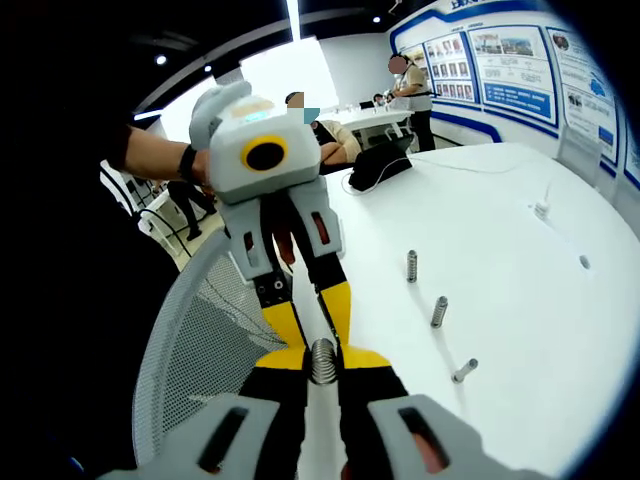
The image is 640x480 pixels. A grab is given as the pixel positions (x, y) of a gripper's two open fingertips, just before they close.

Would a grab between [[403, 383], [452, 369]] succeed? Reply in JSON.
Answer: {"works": false, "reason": "misses"}

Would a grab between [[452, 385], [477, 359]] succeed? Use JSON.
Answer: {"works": true}

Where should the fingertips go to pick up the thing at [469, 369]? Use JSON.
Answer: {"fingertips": [[446, 364], [481, 378]]}

